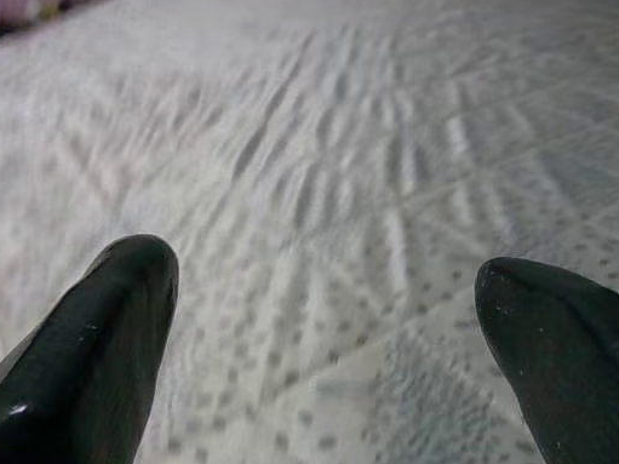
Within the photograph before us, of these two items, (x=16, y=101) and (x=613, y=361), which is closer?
(x=613, y=361)

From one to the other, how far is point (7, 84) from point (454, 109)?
1.911 feet

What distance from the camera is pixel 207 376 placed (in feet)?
0.914

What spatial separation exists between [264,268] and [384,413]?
13.7 cm

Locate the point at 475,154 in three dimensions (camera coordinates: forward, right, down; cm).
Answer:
(48.5, 16.4, -7.7)

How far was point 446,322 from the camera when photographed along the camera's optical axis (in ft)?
1.002

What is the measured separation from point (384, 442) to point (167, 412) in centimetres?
11.6

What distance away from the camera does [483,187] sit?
1.427 ft

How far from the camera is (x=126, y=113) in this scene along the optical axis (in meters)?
0.569

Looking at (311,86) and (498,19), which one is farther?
(498,19)

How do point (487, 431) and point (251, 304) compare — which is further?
point (251, 304)

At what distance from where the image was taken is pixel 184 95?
609 millimetres

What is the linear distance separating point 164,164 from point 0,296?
19.3 cm

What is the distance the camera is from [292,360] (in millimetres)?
285

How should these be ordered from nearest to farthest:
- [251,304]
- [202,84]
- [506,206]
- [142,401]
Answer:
[142,401]
[251,304]
[506,206]
[202,84]

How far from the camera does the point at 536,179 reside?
0.445 metres

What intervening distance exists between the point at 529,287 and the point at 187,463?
0.212 metres

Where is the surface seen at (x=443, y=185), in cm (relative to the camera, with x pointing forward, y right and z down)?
(43.7, 12.0, -4.1)

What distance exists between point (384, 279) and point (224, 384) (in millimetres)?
131

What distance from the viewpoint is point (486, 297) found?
3.92 inches

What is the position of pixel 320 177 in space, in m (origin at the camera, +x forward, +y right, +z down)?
(0.450, 0.010, -0.050)

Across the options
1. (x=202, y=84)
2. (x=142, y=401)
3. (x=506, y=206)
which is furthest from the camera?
(x=202, y=84)

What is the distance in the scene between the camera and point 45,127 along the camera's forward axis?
0.543 meters
